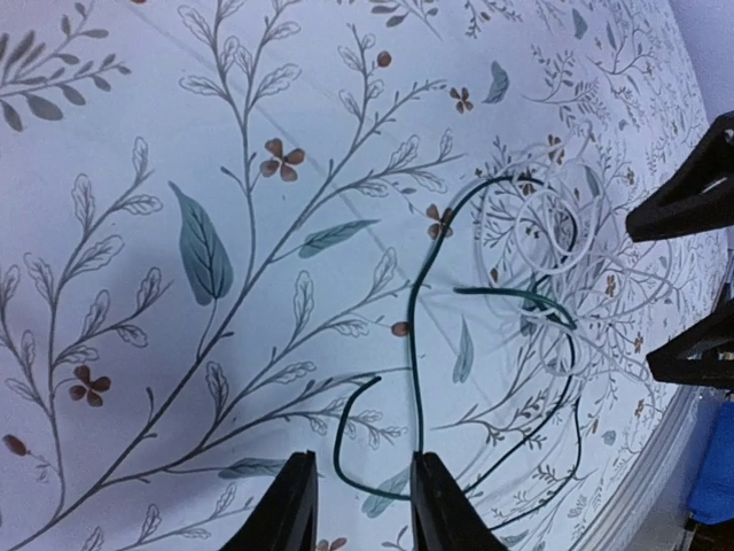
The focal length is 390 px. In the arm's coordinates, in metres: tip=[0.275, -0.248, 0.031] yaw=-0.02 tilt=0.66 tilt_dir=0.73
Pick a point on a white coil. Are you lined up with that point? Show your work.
White coil: pixel (548, 235)
Spot straight below the gripper: (318, 428)
Gap right in the picture ≈ 0.120 m
Gap up in the picture ≈ 0.067 m
Picture right, in the arm's axes = (cos(yaw), sin(yaw)) = (cos(-0.02), sin(-0.02)) = (1.000, -0.020)
Picture up, in the arm's axes = (-sin(yaw), cos(yaw)) = (0.020, 1.000)
Move = gap right × picture right + gap up × picture up = 0.120 × (1.000, -0.020) + 0.067 × (0.020, 1.000) = (0.121, 0.065) m
Target = tip + move = (0.275, -0.248) + (0.121, 0.065) = (0.396, -0.183) m
Distance to move = √(0.121² + 0.065²) = 0.137 m
Lined up (within 0.02 m)? 0.137 ≥ 0.02, so no
